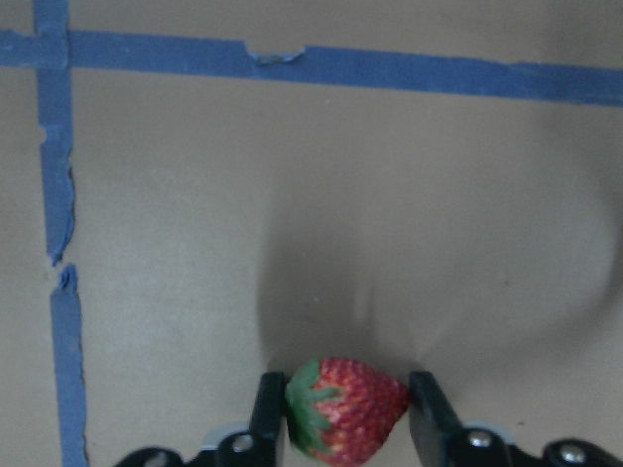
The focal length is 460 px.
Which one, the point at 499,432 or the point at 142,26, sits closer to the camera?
the point at 142,26

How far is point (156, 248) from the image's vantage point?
137mm

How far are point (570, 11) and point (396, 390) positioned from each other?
4.47 inches

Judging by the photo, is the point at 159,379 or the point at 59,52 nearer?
the point at 59,52

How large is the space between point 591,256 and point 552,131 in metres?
0.039

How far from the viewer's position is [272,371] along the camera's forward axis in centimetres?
14.6

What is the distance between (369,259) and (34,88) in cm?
10.5

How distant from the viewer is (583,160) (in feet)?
0.422

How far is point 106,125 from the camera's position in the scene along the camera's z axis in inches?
5.06

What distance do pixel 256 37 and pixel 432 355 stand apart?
4.19 inches

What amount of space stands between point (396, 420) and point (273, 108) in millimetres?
97

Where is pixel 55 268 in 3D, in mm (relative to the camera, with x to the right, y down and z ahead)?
(-77, 10, 139)

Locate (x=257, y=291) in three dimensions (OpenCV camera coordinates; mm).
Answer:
(-16, 18, 139)

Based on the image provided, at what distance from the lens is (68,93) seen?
0.415ft

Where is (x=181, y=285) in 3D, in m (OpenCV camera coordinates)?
(-0.039, 0.016, 0.139)

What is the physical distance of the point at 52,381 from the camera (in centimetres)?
14.8

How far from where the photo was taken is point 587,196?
0.430 feet

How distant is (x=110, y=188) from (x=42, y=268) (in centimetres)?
3.4

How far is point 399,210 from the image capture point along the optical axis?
133mm

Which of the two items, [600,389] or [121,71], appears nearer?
[121,71]

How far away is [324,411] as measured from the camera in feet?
0.414
